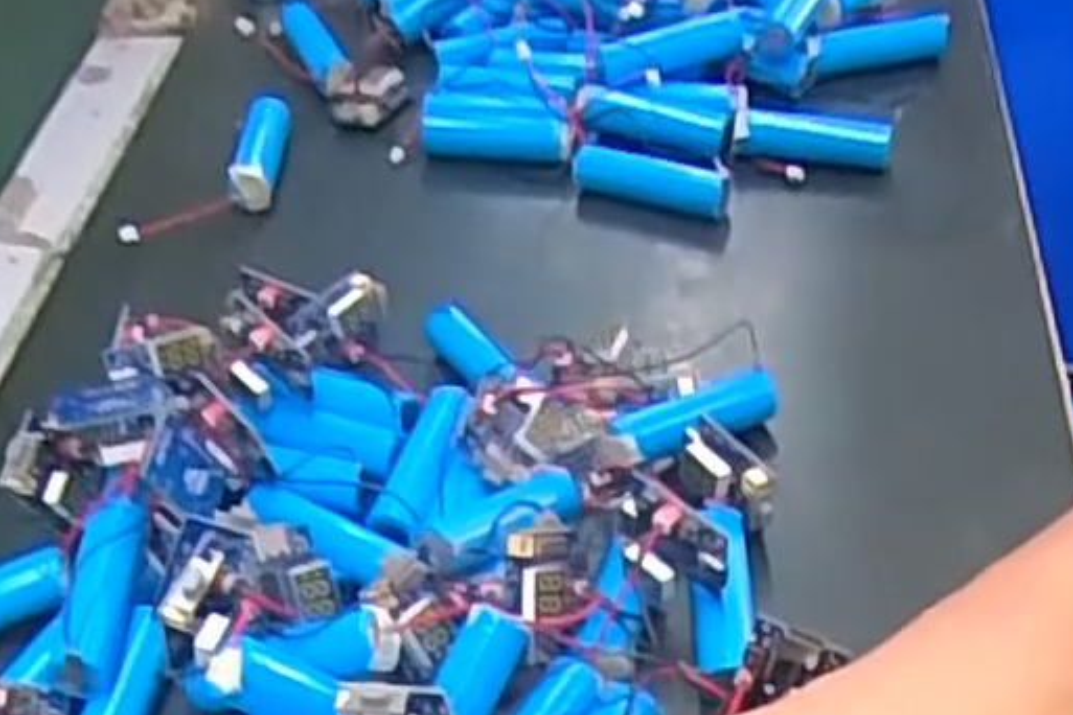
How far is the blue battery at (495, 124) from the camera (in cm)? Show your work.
Edge pixels: (418, 123), (571, 139)
True size ≈ 5.1 cm
Size in the image = √((571 - 418)² + (139 - 123)²) = 154 px
Focal length ≈ 1430 px
Depth = focal length · true size / size in the image = 1430 · 5.1 / 154 = 47.4 cm
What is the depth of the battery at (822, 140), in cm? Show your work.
Edge pixels: (732, 133), (891, 149)
True size ≈ 5.1 cm
Size in the image = √((891 - 732)² + (149 - 133)²) = 160 px
Depth = focal length · true size / size in the image = 1430 · 5.1 / 160 = 45.6 cm
